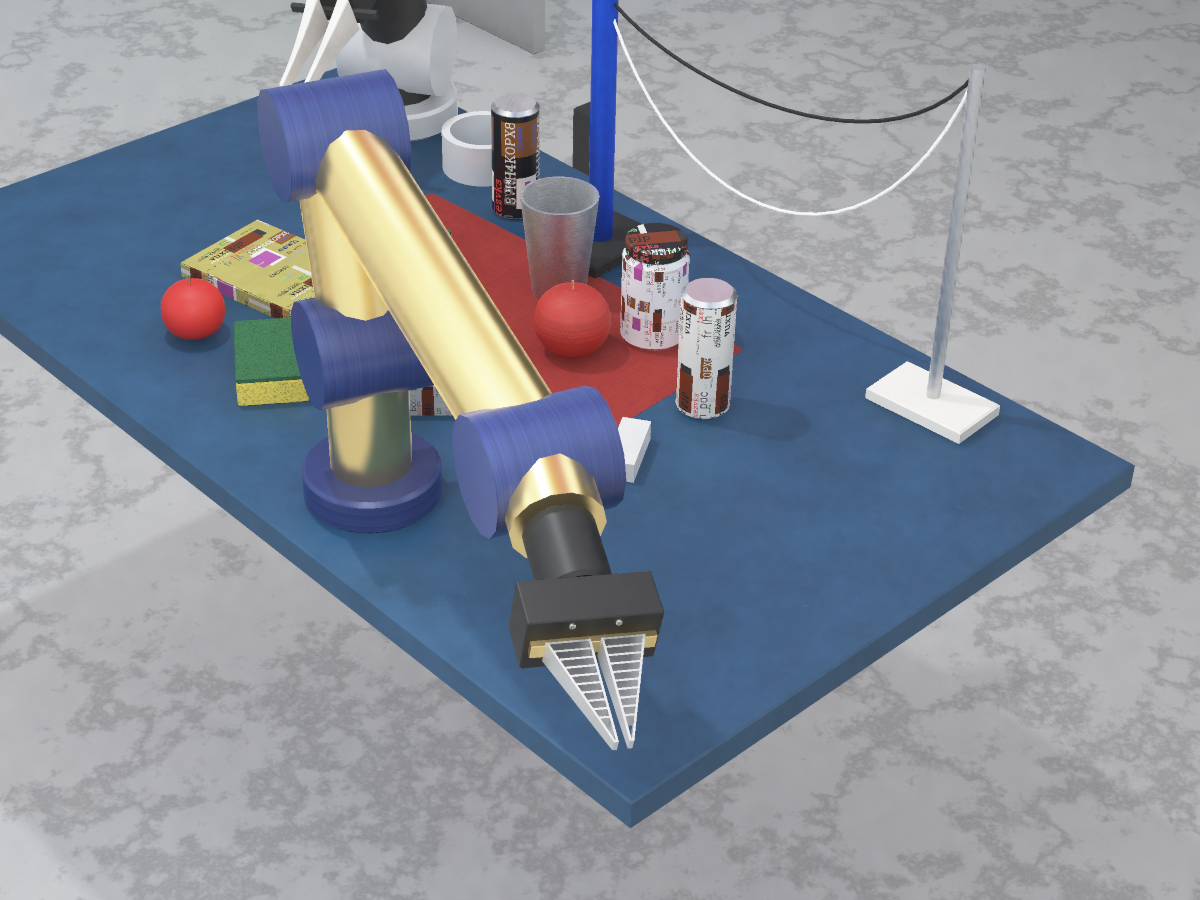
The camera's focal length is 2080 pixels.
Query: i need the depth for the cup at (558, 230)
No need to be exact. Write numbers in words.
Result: Two hundred twelve centimetres.
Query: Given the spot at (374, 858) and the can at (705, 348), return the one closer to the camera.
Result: The can at (705, 348).
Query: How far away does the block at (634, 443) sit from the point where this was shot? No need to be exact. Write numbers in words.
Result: One hundred ninety-five centimetres.
